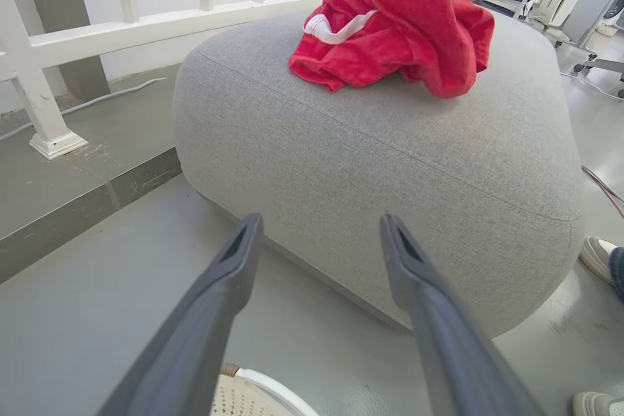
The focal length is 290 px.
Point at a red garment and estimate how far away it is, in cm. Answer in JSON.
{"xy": [424, 37], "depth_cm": 28.7}
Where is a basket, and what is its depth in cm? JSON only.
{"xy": [256, 405], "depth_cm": 30.9}
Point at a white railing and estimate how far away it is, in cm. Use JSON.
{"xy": [18, 58], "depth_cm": 42.1}
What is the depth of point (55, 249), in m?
0.477
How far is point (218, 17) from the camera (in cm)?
70.3
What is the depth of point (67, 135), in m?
0.540
